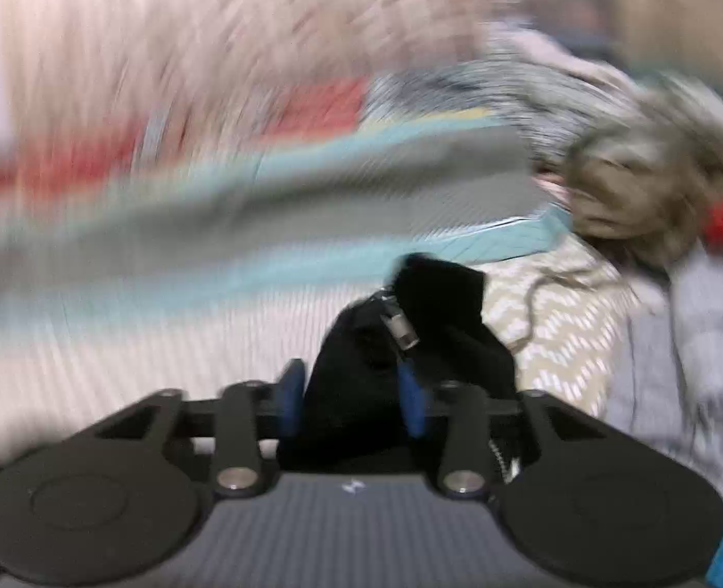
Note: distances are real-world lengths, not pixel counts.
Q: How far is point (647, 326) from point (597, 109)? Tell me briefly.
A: The Euclidean distance from point (647, 326) to point (597, 109) measures 452 millimeters.
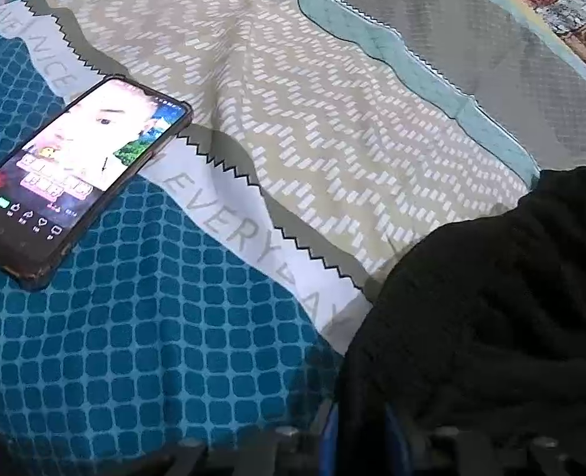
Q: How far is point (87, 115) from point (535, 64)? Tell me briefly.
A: The Euclidean distance from point (87, 115) to point (535, 64) measures 615 millimeters.
